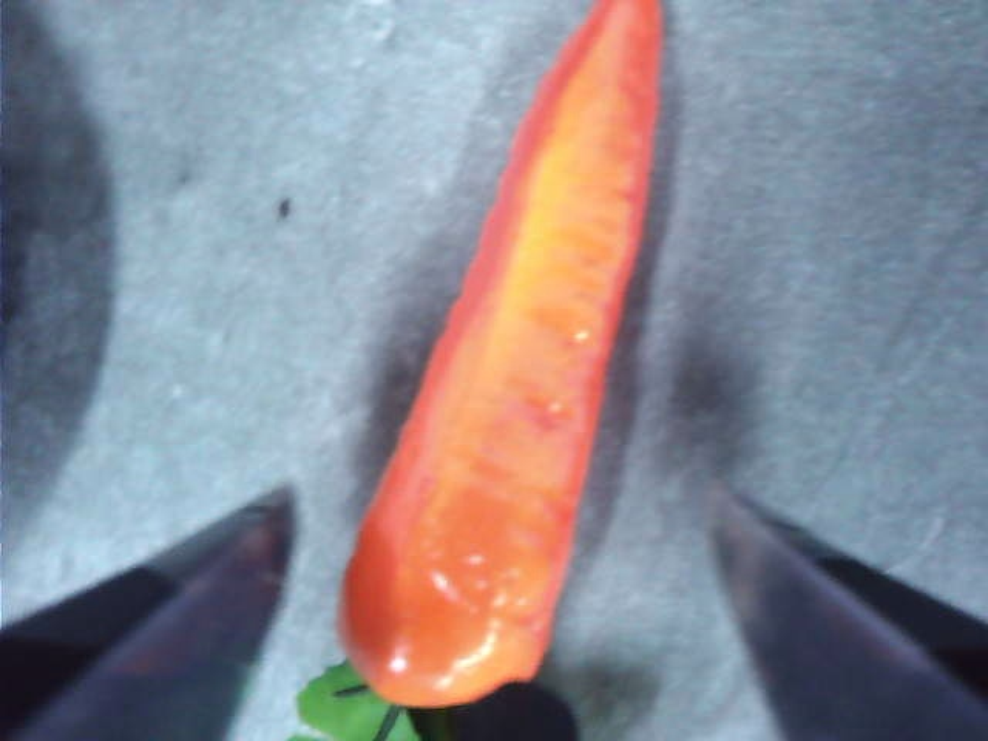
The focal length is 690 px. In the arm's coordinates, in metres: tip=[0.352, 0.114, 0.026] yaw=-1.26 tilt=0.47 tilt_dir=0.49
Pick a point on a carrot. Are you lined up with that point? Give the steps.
Carrot: at (465, 544)
Where the gripper would land: (505, 502)
Offset right in the image ≈ -0.004 m
Offset up in the image ≈ -0.004 m
Image right, in the arm's axes = (cos(yaw), sin(yaw)) = (cos(-1.26), sin(-1.26)) = (0.306, -0.952)
Image up, in the arm's axes = (-sin(yaw), cos(yaw)) = (0.952, 0.306)
Move = offset right × image right + offset up × image up = -0.004 × (0.306, -0.952) + (-0.004) × (0.952, 0.306) = (-0.005, 0.003) m
Goal = tip + move = (0.352, 0.114) + (-0.005, 0.003) = (0.347, 0.117) m
Length of the move = √((-0.005)² + 0.003²) = 0.006 m
Lined up (within 0.02 m)? 0.006 < 0.02, so yes
